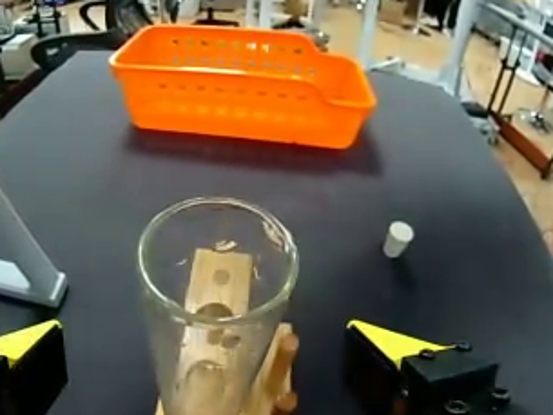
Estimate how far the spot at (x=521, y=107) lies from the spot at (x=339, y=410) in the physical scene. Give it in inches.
135 in
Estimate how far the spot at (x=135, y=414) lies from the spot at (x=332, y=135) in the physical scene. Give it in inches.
13 in
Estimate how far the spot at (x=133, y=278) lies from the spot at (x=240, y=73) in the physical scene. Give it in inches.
9 in
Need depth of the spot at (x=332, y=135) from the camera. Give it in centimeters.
42 cm
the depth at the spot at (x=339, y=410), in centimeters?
23 cm
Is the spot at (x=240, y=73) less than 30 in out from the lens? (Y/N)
Y
